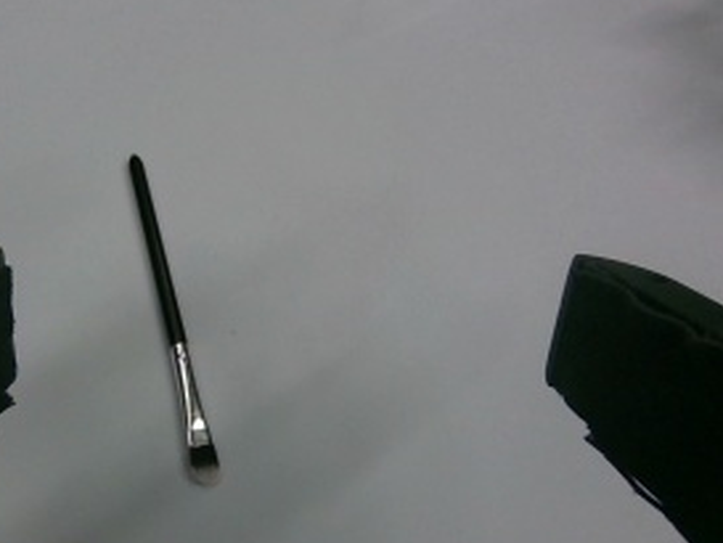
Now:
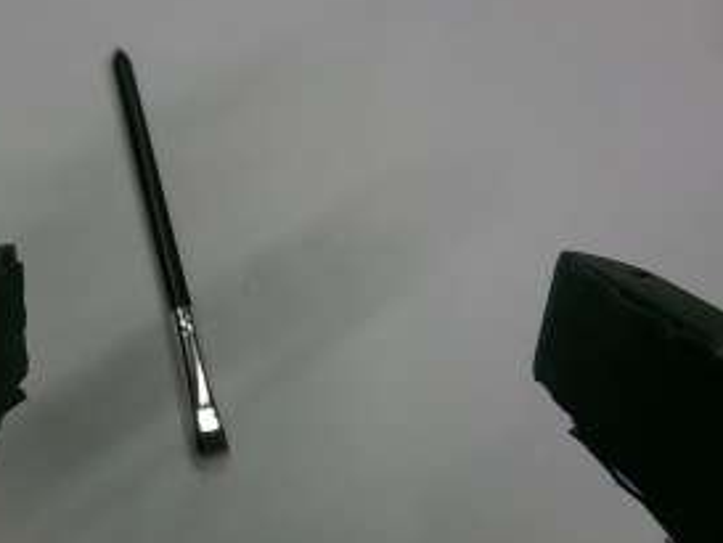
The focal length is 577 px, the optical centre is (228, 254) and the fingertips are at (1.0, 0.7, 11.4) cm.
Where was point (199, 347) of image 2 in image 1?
[194, 377]
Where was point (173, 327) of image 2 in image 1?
[172, 360]
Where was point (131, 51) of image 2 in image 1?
[142, 156]
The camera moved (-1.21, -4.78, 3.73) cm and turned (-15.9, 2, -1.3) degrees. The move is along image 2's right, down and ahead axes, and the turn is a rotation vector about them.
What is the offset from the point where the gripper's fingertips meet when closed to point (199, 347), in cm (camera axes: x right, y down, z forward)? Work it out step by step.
Match in image 1: (194, 377)
Lens distortion: small
With the camera's turn undone = (194, 377) rotated by (15.9, -2, 1.3) degrees = (174, 214)
Disparity in y = 214 - 347 = -133 px
Pixels from centre = 214 - 254 = -40 px
Depth = (focal length · move down - pixels from centre · move ahead) / disparity = (577 · (-4.78) - (-40) · 3.73) / (-133) = (-2758.06 - (-149.2)) / (-133) = -2608.86 / (-133) = 19.6 cm
Right of the camera = (x - centre x) · depth / focal length = (199 - 228) · 19.6 / 577 = -1.0 cm
Down from the camera = (y - centre y) · depth / focal length = (347 - 254) · 19.6 / 577 = 3.2 cm
From the fingertips = (right, down, depth) - fingertips = (-1.0, 3.2, 19.6) - (1.0, 0.7, 11.4) = (-2.0, 2.5, 8.2) cm
Between the fingers? no
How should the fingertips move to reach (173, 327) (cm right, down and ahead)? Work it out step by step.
Match in image 1: (172, 360)
Lens distortion: small
With the camera's turn undone = (172, 360) rotated by (15.9, -2, 1.3) degrees = (152, 197)
Disparity in y = 197 - 327 = -130 px
Pixels from centre = 197 - 254 = -57 px
Depth = (focal length · move down - pixels from centre · move ahead) / disparity = (577 · (-4.78) - (-57) · 3.73) / (-130) = (-2758.06 - (-212.61)) / (-130) = -2545.45 / (-130) = 19.6 cm
Right of the camera = (x - centre x) · depth / focal length = (173 - 228) · 19.6 / 577 = -1.9 cm
Down from the camera = (y - centre y) · depth / focal length = (327 - 254) · 19.6 / 577 = 2.5 cm
From the fingertips = (right, down, depth) - fingertips = (-1.9, 2.5, 19.6) - (1.0, 0.7, 11.4) = (-2.9, 1.8, 8.2) cm
Between the fingers? no
